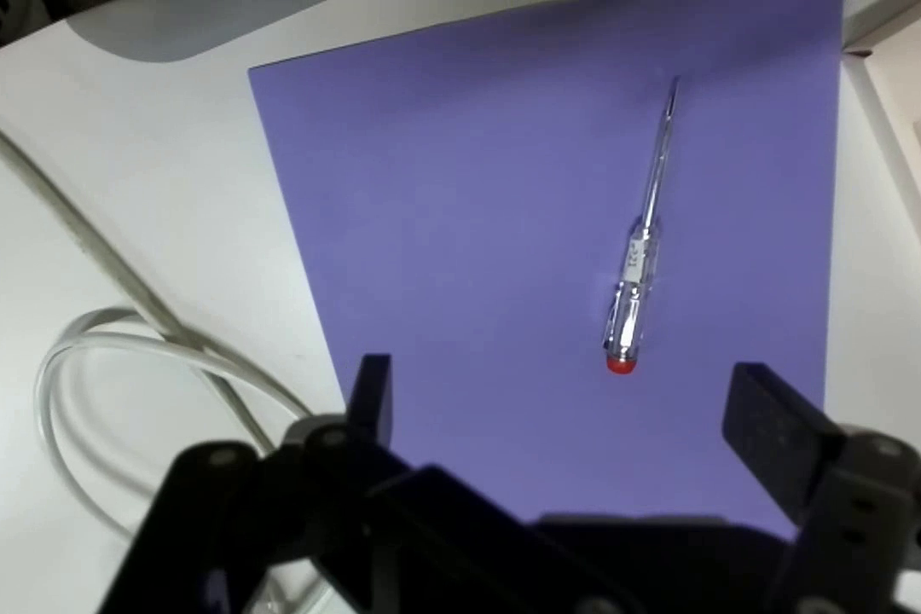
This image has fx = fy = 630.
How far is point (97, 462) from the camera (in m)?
0.40
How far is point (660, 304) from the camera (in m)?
0.32
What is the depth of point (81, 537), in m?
0.43
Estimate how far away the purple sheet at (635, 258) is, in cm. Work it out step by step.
True size: about 26.5 cm
Opposite edges: (298, 243), (828, 267)
Size in the image = sqrt((828 - 298)^2 + (267 - 243)^2) = 531 px
Depth = focal length * true size / size in the image = 630 * 26.5 / 531 = 31.4 cm
